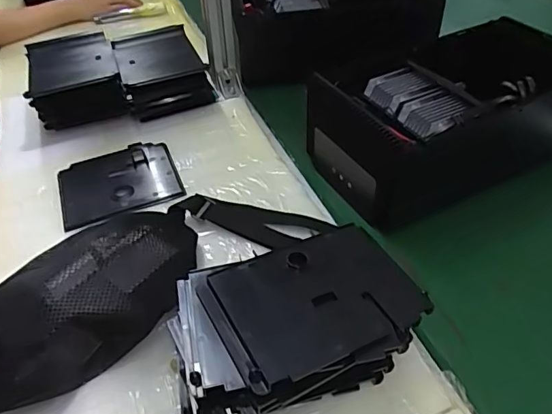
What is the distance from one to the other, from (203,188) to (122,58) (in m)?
0.317

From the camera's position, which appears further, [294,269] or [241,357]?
[294,269]

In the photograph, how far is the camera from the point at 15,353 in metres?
0.428

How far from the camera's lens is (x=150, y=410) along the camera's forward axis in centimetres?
45.4

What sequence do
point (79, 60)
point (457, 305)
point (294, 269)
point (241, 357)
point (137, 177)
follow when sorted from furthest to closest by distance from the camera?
point (79, 60)
point (137, 177)
point (457, 305)
point (294, 269)
point (241, 357)

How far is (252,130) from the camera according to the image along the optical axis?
2.536ft

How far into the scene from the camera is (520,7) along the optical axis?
121.4 centimetres

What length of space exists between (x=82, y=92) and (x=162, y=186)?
20.0 cm

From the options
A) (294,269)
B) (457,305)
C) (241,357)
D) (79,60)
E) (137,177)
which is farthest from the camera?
(79,60)

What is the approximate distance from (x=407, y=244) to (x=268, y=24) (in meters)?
0.437

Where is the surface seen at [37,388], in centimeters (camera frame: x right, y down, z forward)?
(-21.2, 16.1, 44.5)

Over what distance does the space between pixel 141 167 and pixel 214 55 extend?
252 mm

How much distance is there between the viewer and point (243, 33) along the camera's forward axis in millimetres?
821

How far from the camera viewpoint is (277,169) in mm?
683

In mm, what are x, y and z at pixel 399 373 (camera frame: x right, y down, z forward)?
(115, 155, 462)

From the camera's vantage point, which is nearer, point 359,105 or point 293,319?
point 293,319

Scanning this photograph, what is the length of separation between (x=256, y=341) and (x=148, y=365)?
0.480ft

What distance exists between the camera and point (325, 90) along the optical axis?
629 mm

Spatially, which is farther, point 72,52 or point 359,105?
point 72,52

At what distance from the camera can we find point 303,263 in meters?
0.463

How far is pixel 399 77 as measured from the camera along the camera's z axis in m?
0.665

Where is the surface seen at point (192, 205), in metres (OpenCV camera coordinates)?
(-0.104, -0.002, 0.620)

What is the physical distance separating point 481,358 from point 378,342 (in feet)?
0.615
